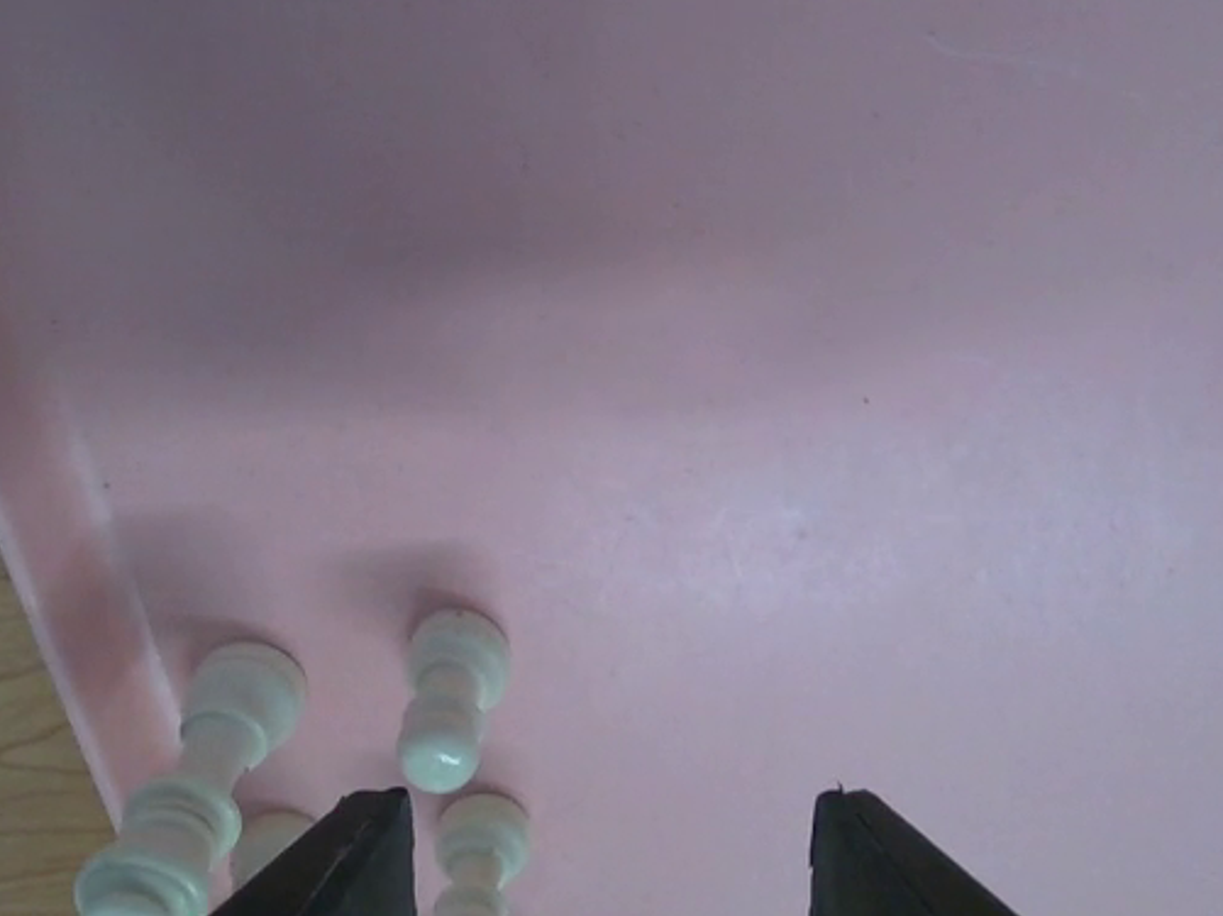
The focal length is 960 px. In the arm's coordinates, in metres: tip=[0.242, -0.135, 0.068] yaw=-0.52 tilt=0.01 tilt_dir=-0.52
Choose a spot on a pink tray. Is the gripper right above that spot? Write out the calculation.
Pink tray: at (858, 323)
Where the gripper would land: (611, 581)
Gap right in the picture ≈ 0.033 m
Gap up in the picture ≈ 0.039 m
Picture right, in the arm's axes = (cos(yaw), sin(yaw)) = (cos(-0.52), sin(-0.52)) = (0.868, -0.497)
Picture up, in the arm's axes = (-sin(yaw), cos(yaw)) = (0.497, 0.868)
Move = gap right * picture right + gap up * picture up = 0.033 * (0.868, -0.497) + 0.039 * (0.497, 0.868) = (0.048, 0.017) m
New position = tip + move = (0.242, -0.135) + (0.048, 0.017) = (0.290, -0.118) m
Length of the move = sqrt(0.048^2 + 0.017^2) = 0.051 m
Lined up (within 0.02 m)? 0.051 >= 0.02, so no
